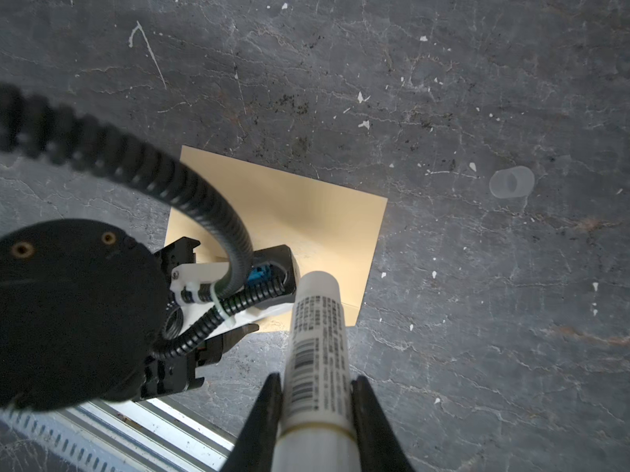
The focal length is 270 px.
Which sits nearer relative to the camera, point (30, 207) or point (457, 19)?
point (457, 19)

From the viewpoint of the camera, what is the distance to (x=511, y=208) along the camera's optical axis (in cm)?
25.4

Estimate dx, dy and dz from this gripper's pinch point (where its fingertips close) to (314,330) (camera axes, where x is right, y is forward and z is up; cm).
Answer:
(-0.1, 0.5, 1.7)

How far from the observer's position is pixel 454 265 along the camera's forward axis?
26.4cm

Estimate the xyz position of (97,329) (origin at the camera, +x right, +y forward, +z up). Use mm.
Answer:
(-75, 93, -30)

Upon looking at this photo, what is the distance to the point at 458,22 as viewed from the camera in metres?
0.245

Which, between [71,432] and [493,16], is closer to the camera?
[493,16]

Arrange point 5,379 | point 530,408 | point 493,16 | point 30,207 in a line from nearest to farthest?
1. point 5,379
2. point 493,16
3. point 530,408
4. point 30,207

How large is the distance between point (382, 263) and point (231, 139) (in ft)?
0.644

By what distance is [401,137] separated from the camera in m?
0.259

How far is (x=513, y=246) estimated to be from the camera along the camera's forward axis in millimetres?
257

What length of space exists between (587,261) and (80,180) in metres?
0.530

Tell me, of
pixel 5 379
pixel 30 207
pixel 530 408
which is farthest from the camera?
pixel 30 207

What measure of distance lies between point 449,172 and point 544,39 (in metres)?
0.137

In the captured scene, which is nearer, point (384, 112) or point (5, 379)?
point (5, 379)

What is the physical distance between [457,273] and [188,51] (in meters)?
0.346

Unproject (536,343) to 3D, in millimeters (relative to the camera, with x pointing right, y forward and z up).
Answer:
(223, 262, -101)

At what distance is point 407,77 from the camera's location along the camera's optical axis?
254 mm

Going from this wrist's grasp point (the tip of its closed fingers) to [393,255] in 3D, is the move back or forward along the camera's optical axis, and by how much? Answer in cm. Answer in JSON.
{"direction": "forward", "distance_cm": 17.5}

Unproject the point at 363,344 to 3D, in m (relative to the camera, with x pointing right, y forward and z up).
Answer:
(0.051, 0.280, -0.108)

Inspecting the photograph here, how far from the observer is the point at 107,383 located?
9.4 centimetres

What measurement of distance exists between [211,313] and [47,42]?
0.353 m

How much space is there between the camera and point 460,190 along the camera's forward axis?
25.7 centimetres

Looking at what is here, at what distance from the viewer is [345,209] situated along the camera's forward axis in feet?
0.886

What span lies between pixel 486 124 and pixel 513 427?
290mm

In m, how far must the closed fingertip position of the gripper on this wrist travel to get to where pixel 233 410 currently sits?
0.264

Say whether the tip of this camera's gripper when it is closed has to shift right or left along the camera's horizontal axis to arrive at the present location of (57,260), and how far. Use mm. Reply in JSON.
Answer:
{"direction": "left", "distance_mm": 84}
